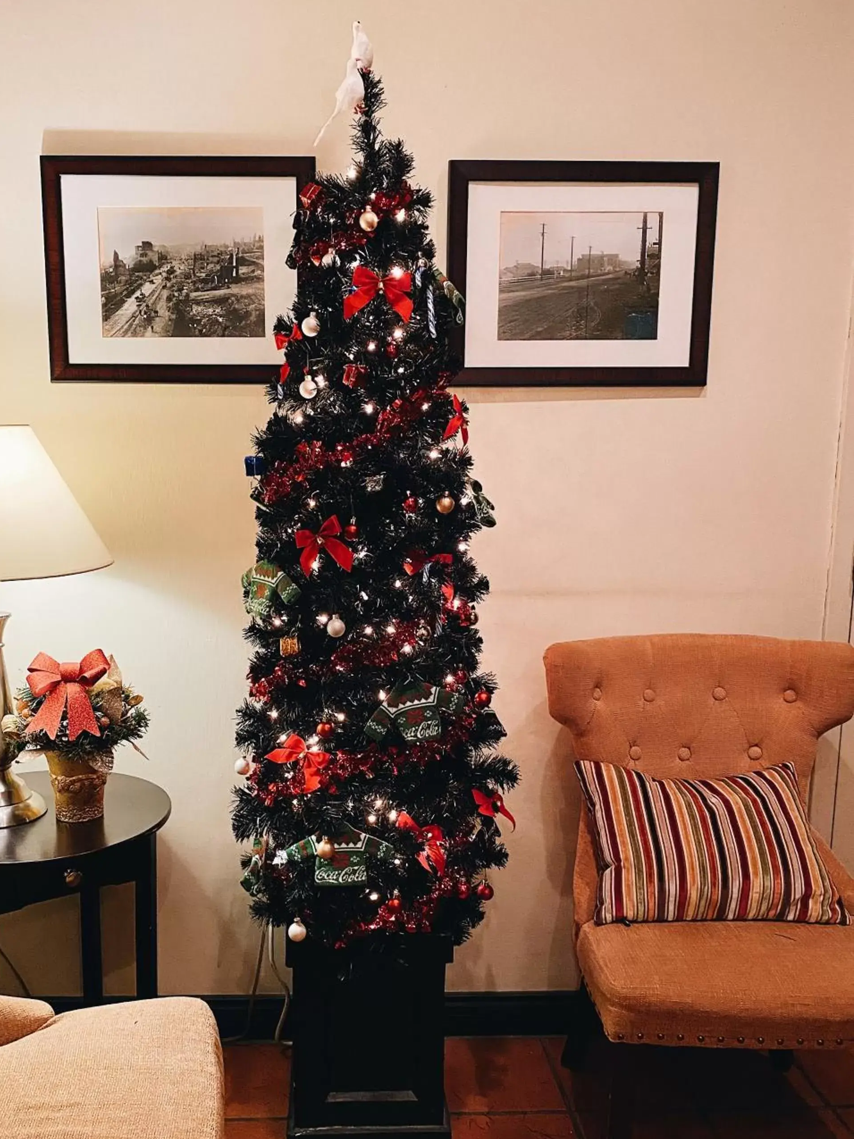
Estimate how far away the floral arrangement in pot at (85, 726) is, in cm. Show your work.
Opposite edges: (87, 653), (86, 823)
Real size ~ 34.9 cm
Size in the image = sqrt((87 - 86)**2 + (823 - 653)**2) = 170 px
Focal length ~ 1050 px
Depth = focal length * real size / size in the image = 1050 * 34.9 / 170 = 215.6 cm
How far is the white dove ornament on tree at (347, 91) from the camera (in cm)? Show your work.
Opposite edges: (359, 22), (318, 146)
Real size ~ 23.8 cm
Size in the image = sqrt((359 - 318)**2 + (146 - 22)**2) = 131 px
Depth = focal length * real size / size in the image = 1050 * 23.8 / 131 = 190.8 cm
